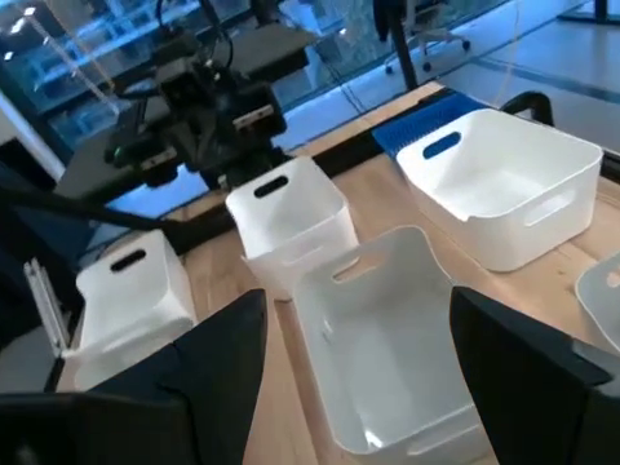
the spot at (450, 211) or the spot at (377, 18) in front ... the spot at (450, 211)
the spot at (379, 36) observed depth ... 3.40 m
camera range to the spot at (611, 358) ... 0.07 m
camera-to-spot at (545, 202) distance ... 0.38 m
